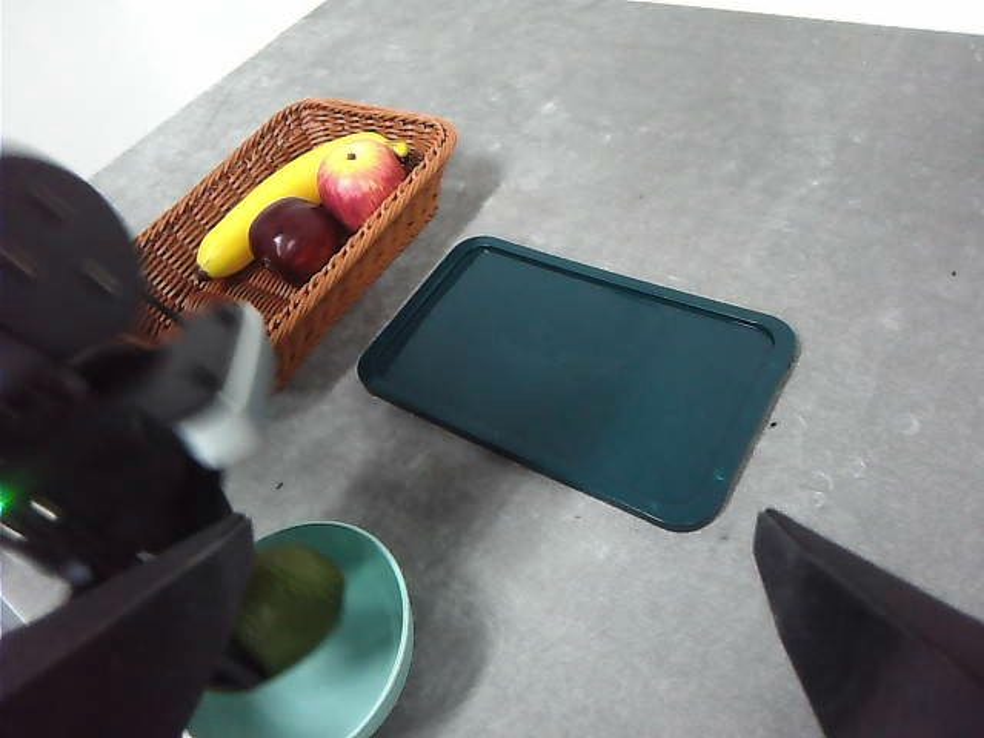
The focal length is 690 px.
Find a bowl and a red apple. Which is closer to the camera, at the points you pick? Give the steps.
Bowl: at (340, 692), depth ≈ 36.1 cm
Red apple: at (360, 172), depth ≈ 53.2 cm
Comparison: 36.1 < 53.2
Closer: bowl
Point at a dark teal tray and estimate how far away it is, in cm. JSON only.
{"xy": [626, 388], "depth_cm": 44.6}
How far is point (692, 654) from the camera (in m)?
0.345
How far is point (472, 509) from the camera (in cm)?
41.9
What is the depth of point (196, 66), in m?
0.820
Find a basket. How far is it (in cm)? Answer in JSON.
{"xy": [299, 314], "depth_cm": 46.4}
